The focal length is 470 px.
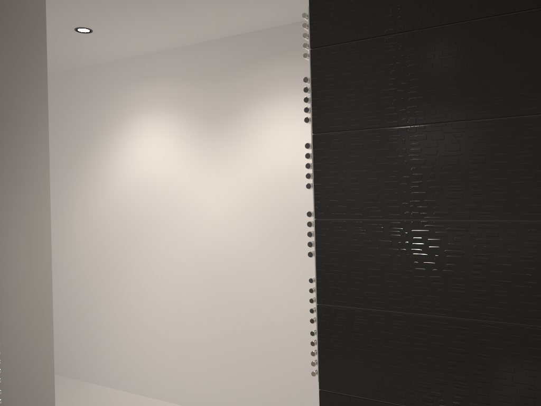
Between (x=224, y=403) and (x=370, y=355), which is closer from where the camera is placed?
(x=370, y=355)

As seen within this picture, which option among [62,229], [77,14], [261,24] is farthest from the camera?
[62,229]

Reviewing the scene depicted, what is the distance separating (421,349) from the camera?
138 cm

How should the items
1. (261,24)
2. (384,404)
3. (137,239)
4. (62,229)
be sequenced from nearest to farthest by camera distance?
1. (384,404)
2. (261,24)
3. (137,239)
4. (62,229)

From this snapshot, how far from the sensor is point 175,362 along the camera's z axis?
3344mm

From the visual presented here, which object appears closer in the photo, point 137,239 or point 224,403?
point 224,403

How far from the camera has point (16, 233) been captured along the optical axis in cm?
186

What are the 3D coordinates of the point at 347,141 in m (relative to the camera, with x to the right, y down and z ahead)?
(0.24, -0.14, 1.49)

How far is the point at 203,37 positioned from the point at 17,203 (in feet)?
5.70

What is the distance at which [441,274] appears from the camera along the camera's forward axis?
1.35 meters

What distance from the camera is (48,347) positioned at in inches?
77.6

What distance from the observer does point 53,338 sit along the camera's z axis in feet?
6.53

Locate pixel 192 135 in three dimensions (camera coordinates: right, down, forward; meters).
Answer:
(-0.55, -0.37, 3.26)

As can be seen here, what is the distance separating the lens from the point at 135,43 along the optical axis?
3.20 meters

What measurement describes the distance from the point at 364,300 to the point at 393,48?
78 centimetres

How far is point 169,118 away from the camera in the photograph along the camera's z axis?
3.35 meters

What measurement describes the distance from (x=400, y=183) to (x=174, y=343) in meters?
2.48

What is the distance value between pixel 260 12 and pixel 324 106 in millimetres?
1419

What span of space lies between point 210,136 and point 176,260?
3.01 ft

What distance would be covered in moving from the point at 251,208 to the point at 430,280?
177cm

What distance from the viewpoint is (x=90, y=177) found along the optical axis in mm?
3733

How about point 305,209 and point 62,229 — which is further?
point 62,229

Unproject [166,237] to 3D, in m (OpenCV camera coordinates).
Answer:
(-0.75, 0.36, 3.37)
